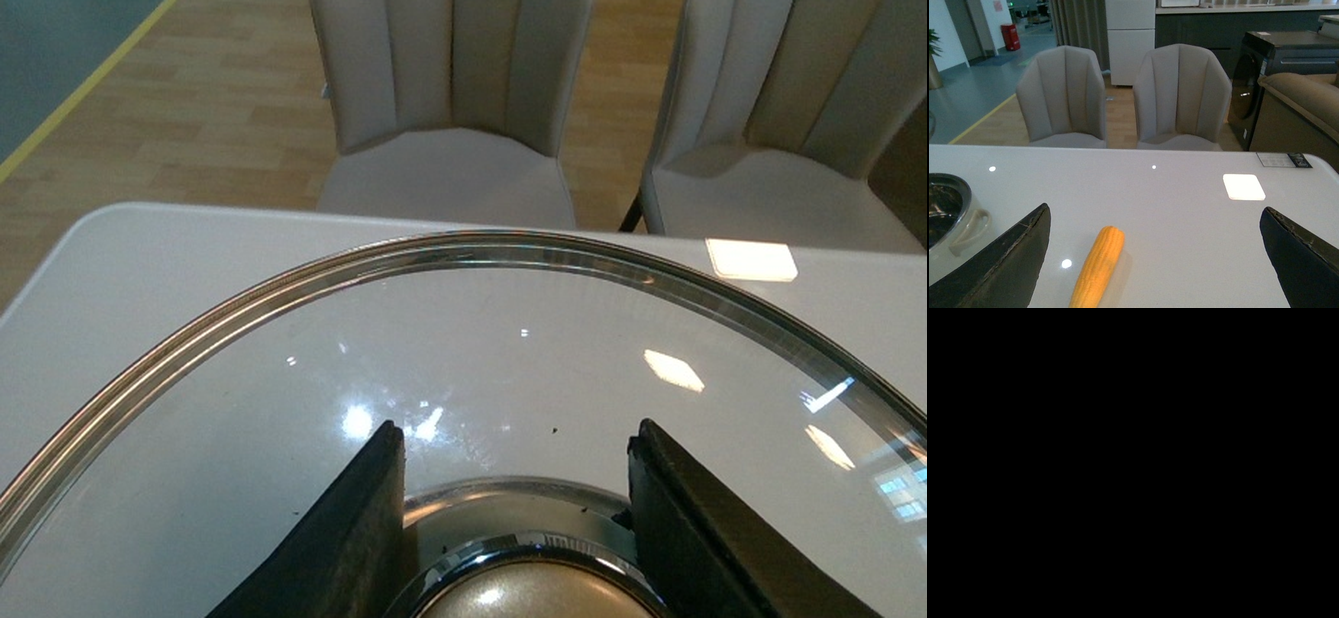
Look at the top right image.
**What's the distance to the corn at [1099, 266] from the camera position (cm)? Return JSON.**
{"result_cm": 40.8}

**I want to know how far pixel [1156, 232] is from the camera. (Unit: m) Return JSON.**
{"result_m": 0.528}

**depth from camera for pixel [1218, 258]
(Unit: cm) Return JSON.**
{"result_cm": 47.7}

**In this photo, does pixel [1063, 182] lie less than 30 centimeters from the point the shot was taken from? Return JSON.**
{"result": false}

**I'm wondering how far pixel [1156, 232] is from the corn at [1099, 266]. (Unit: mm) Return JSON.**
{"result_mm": 158}

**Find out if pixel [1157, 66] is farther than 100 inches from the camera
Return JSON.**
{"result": false}

